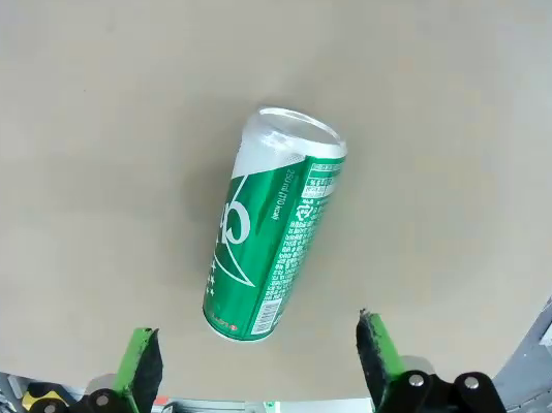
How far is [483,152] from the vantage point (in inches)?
8.87

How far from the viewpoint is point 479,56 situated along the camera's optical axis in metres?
0.193

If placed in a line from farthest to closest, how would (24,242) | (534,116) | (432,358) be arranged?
(432,358)
(24,242)
(534,116)

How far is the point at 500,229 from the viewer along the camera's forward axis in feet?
0.848

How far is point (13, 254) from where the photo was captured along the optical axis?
241 mm

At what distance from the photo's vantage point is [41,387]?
0.532 metres

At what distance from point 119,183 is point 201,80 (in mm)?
84

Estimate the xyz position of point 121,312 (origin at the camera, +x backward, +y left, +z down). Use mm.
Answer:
(-274, 126, 85)

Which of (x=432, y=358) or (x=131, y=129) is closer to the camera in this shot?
(x=131, y=129)

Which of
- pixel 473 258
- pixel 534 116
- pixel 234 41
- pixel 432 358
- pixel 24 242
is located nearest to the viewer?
pixel 234 41

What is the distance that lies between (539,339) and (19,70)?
8.843ft

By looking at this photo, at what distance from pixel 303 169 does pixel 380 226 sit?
0.103m

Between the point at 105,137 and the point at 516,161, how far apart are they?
279 mm

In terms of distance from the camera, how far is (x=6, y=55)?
0.172 meters

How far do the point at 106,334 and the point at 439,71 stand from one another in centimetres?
32.5

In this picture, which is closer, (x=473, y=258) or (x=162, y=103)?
(x=162, y=103)

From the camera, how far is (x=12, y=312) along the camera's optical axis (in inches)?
10.67

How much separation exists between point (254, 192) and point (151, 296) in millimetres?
146

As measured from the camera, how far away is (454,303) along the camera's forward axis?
29.4cm

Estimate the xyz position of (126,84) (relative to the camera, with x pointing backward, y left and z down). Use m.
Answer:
(-0.192, 0.084, -0.071)

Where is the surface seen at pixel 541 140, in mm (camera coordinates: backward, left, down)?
(-222, -197, -52)

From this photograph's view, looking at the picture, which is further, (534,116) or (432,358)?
(432,358)

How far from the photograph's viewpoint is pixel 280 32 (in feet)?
0.607
